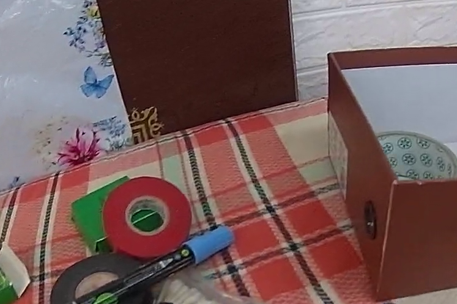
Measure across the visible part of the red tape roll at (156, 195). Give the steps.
Actual span: about 6.9 cm
Edges: (102, 217), (191, 217)
Apparent span = 191 - 102 = 89 px
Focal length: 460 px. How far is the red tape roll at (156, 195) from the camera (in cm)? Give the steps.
Distance from the camera = focal length * actual span / apparent span = 460 * 6.9 / 89 = 35.7 cm
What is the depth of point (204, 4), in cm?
43.2
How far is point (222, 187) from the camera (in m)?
0.399
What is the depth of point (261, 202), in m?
0.378
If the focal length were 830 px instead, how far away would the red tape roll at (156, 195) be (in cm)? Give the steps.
Distance from the camera = focal length * actual span / apparent span = 830 * 6.9 / 89 = 64.3 cm
